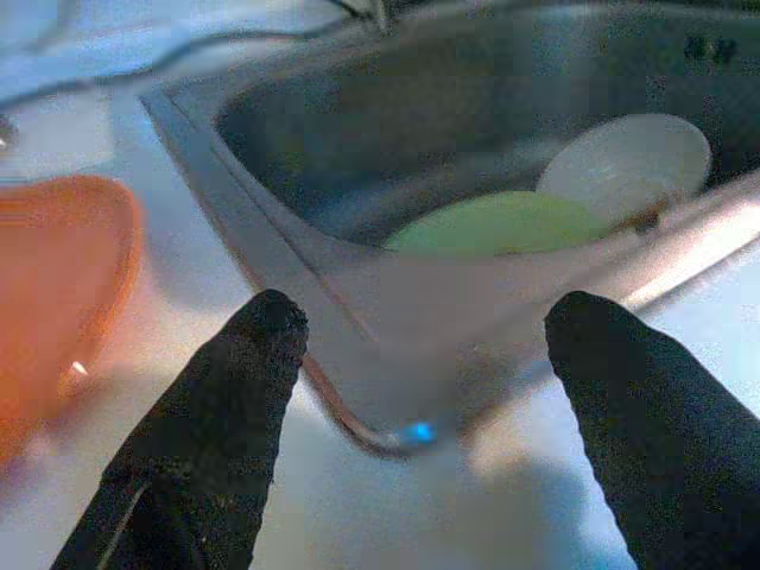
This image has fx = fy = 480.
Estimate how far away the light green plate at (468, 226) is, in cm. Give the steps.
Actual span: about 20.4 cm
Edges: (392, 235), (588, 214)
Apparent span = sqrt((588 - 392)^2 + (235 - 214)^2) = 197 px
Depth = focal length * actual span / apparent span = 480 * 20.4 / 197 = 49.7 cm
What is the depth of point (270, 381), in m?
0.08
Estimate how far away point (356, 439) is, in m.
0.13
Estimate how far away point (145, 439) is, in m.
0.06
